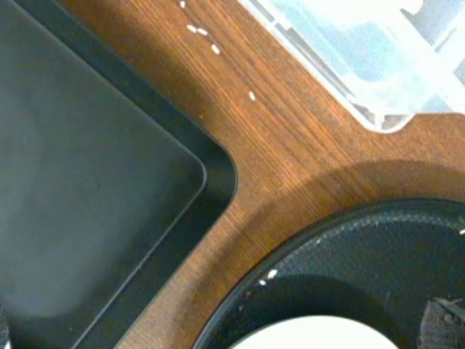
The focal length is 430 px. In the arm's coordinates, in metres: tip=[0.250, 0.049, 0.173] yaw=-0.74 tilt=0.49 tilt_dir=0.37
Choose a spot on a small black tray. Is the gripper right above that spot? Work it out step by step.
Small black tray: at (15, 183)
Spot straight below the gripper: (149, 219)
Gap right in the image ≈ -0.080 m
Gap up in the image ≈ 0.023 m
Image right, in the arm's axes = (cos(yaw), sin(yaw)) = (cos(-0.74), sin(-0.74)) = (0.738, -0.674)
Image up, in the arm's axes = (-sin(yaw), cos(yaw)) = (0.674, 0.738)
Move = gap right × image right + gap up × image up = -0.080 × (0.738, -0.674) + 0.023 × (0.674, 0.738) = (-0.044, 0.071) m
Goal = tip + move = (0.250, 0.049) + (-0.044, 0.071) = (0.206, 0.120) m
Distance to move = √((-0.044)² + 0.071²) = 0.084 m
Lined up (within 0.02 m)? 0.084 ≥ 0.02, so no
